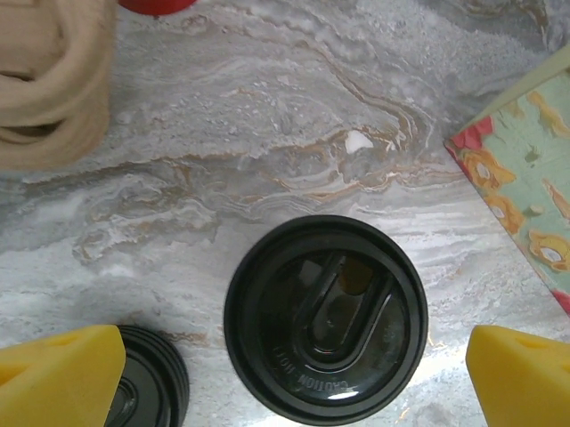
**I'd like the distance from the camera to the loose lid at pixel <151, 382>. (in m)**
The depth is 0.202 metres.

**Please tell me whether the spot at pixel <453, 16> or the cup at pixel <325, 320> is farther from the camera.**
The spot at pixel <453, 16> lies farther out.

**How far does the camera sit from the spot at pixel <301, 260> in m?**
I'd say 0.141 metres.

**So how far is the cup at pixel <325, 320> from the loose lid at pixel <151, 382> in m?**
I'd say 0.125 metres.

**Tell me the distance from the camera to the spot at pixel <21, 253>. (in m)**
0.248 metres.

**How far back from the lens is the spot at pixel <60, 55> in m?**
Its depth is about 0.169 metres.

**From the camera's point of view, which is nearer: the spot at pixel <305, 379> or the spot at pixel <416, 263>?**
The closer one is the spot at pixel <305, 379>.

